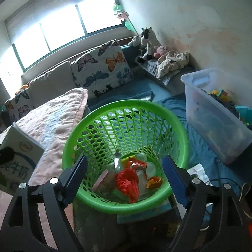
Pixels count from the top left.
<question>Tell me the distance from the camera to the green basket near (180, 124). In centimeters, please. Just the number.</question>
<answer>23.0</answer>
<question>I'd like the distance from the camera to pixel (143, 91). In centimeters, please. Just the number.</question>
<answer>95.1</answer>
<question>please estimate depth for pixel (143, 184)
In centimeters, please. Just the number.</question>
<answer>28.7</answer>
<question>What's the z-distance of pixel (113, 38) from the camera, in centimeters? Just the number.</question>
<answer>151.7</answer>
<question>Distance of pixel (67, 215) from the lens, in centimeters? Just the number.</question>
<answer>14.8</answer>
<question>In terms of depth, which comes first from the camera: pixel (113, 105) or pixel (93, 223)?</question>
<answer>pixel (93, 223)</answer>
